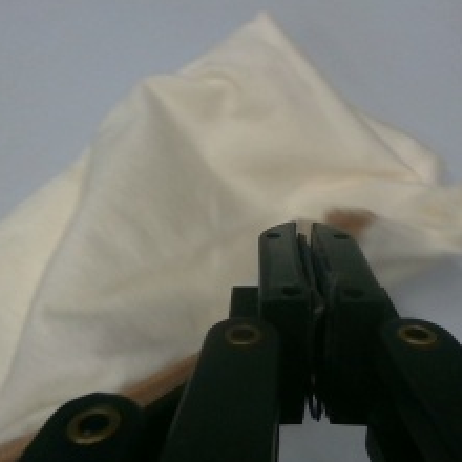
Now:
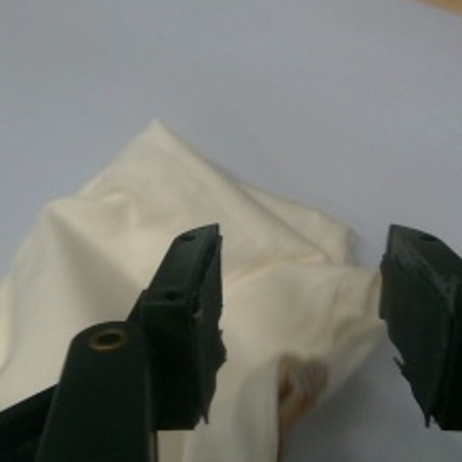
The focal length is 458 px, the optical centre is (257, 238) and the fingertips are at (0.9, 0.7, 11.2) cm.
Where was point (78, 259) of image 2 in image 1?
[166, 137]
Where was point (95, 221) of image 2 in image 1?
[190, 103]
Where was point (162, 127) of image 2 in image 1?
[270, 20]
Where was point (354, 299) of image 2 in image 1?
[441, 219]
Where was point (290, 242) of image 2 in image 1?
[384, 159]
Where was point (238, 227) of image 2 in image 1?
[335, 134]
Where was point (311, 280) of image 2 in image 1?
[399, 196]
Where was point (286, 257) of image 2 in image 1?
[378, 172]
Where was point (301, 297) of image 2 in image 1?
[390, 208]
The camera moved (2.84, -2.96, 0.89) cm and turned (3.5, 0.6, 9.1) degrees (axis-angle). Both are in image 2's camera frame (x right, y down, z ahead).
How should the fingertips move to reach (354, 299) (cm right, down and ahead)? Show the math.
Match in image 1: (441, 219)
Lens distortion: small
With the camera's turn undone = (441, 219) rotated by (-3.5, -0.6, -9.1) degrees = (432, 219)
Disparity in y = 219 - 299 = -80 px
Pixels from centre = 219 - 238 = -19 px
Depth = (focal length * move down - pixels from centre * move ahead) / disparity = (458 * (-2.96) - (-19) * 0.89) / (-80) = (-1355.68 - (-16.91)) / (-80) = -1338.77 / (-80) = 16.7 cm
Right of the camera = (x - centre x) * depth / focal length = (354 - 257) * 16.7 / 458 = 3.5 cm
Down from the camera = (y - centre y) * depth / focal length = (299 - 238) * 16.7 / 458 = 2.2 cm
Offset = (right, down, depth) - fingertips = (3.5, 2.2, 16.7) - (0.9, 0.7, 11.2) = (2.6, 1.5, 5.5) cm
Is that point where the fingertips would close? no
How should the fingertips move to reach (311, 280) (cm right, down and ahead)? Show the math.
Match in image 1: (399, 196)
Lens distortion: small
With the camera's turn undone = (399, 196) rotated by (-3.5, -0.6, -9.1) degrees = (387, 203)
Disparity in y = 203 - 280 = -77 px
Pixels from centre = 203 - 238 = -35 px
Depth = (focal length * move down - pixels from centre * move ahead) / disparity = (458 * (-2.96) - (-35) * 0.89) / (-77) = (-1355.68 - (-31.15)) / (-77) = -1324.53 / (-77) = 17.2 cm
Right of the camera = (x - centre x) * depth / focal length = (311 - 257) * 17.2 / 458 = 2.0 cm
Down from the camera = (y - centre y) * depth / focal length = (280 - 238) * 17.2 / 458 = 1.6 cm
Offset = (right, down, depth) - fingertips = (2.0, 1.6, 17.2) - (0.9, 0.7, 11.2) = (1.1, 0.9, 6.0) cm
Is that point where the fingertips would close? no
